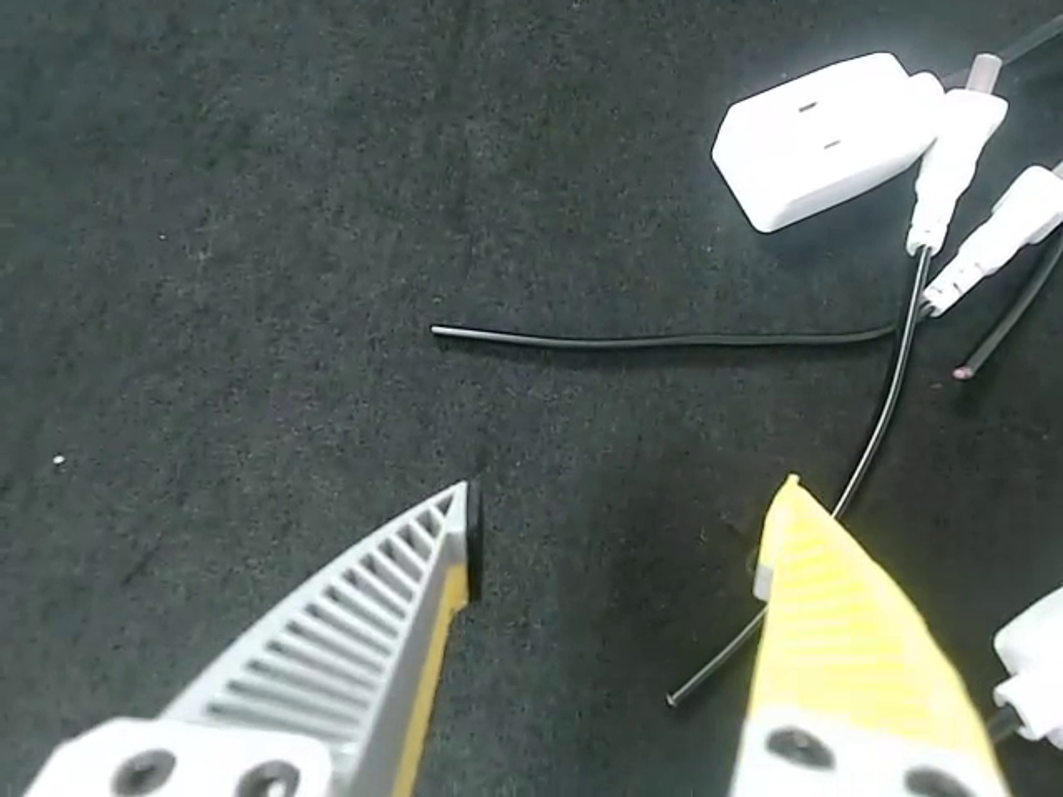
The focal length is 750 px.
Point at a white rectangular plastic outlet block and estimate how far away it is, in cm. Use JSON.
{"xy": [814, 141], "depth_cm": 18.8}
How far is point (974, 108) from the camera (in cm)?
18.6
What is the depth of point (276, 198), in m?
0.20
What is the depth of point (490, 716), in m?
0.17
